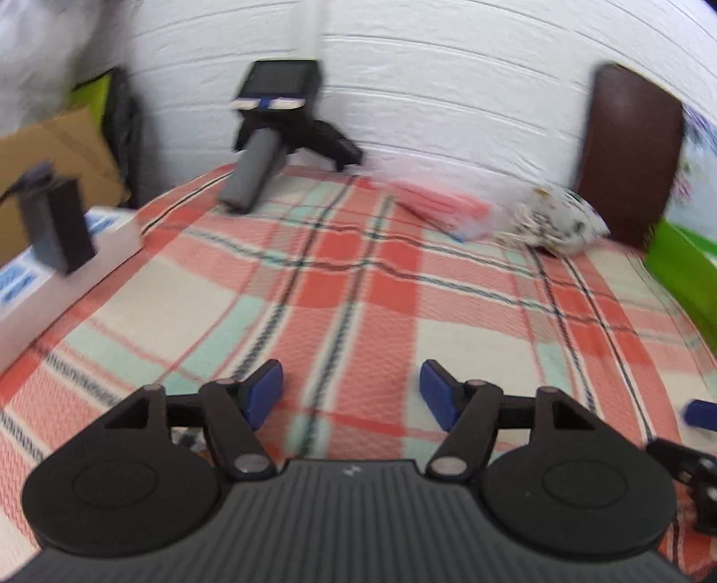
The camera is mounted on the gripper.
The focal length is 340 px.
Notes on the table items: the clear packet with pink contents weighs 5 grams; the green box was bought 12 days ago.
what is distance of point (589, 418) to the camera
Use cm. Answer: Approximately 6.5 centimetres
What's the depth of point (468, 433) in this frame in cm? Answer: Approximately 6.9 centimetres
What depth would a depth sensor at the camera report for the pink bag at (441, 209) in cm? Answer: Approximately 27.9 centimetres
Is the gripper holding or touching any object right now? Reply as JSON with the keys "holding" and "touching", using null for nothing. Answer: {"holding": null, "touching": null}
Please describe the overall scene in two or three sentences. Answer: A table covered with a plaid cloth in red, white and pale green stands against a white painted brick wall. Various items sit around its edges, including a black and grey device, a clear plastic packet with something pink in it, a bundled patterned cloth and a green box. The middle of the table is clear, and a black gripper with blue pads is in the foreground.
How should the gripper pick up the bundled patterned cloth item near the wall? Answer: Gently pinch a raised fold and lift.
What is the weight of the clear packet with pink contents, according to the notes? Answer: 5 grams
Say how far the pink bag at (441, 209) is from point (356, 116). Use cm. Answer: Approximately 20.7 centimetres
